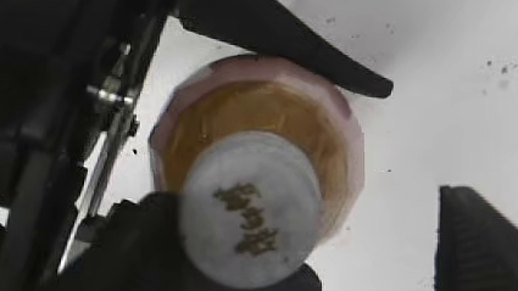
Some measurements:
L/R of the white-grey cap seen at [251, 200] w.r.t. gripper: left
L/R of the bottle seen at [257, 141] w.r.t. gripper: left
